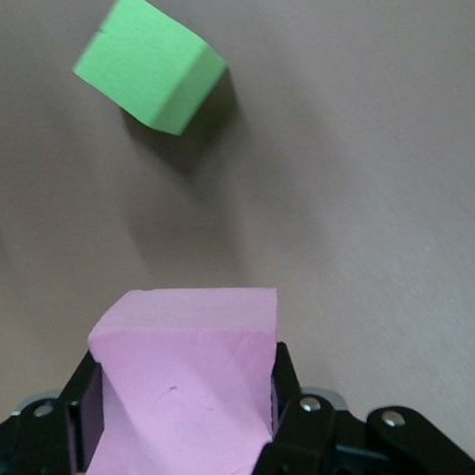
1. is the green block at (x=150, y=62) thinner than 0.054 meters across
No.
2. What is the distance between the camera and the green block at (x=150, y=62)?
About 0.260 meters.
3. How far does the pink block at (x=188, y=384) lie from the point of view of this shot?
About 0.136 meters.
